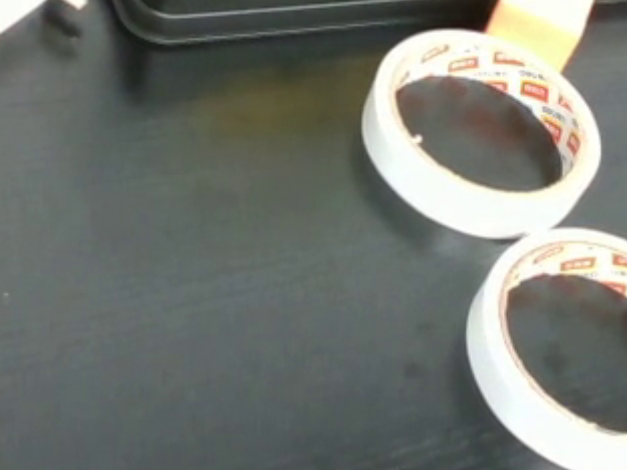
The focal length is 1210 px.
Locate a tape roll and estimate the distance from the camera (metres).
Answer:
[597, 352], 0.437 metres

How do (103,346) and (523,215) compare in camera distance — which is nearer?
(103,346)

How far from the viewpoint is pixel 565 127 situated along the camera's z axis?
495 mm

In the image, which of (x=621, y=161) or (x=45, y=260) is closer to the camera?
(x=45, y=260)

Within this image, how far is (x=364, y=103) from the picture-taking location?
0.490 m

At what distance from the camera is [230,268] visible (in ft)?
1.381

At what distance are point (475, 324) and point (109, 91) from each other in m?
0.162

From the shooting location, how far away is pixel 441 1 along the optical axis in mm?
525

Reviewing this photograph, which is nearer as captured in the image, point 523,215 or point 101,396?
point 101,396

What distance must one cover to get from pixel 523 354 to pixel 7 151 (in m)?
0.195

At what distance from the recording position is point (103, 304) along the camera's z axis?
39.9 cm

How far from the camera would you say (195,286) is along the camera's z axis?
413mm

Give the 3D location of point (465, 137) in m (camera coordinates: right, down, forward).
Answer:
(0.062, -0.040, 0.491)

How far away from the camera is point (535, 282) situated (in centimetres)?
45.1

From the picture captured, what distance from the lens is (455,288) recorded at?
0.441 metres

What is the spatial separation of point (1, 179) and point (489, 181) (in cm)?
18.6

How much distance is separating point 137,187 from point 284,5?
0.357ft

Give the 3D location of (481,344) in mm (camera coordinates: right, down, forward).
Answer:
(57, 37, 411)
